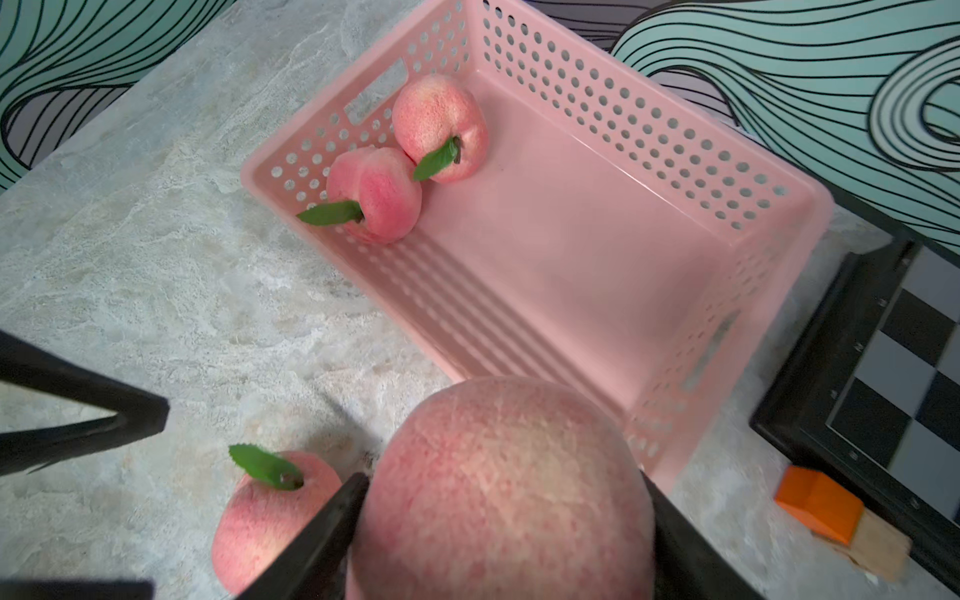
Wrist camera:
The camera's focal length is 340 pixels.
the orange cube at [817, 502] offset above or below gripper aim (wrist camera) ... down 13 centimetres
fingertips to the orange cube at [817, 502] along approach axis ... 8 centimetres
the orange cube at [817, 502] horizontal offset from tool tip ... right 22 centimetres
